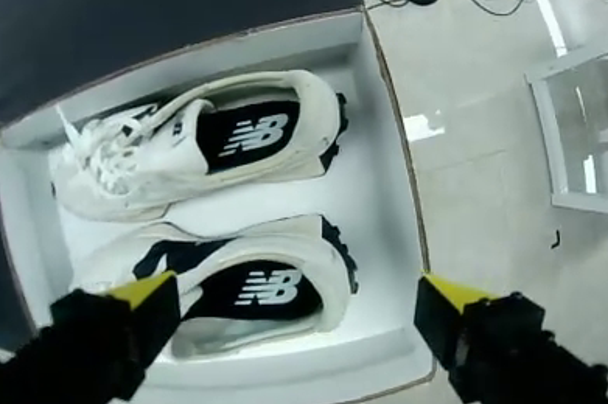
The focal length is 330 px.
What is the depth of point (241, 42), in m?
0.218
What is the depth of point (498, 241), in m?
1.071
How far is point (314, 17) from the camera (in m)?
0.211
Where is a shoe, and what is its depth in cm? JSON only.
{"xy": [266, 126], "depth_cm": 26.6}
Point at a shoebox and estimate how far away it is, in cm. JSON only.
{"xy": [373, 355], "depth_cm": 24.9}
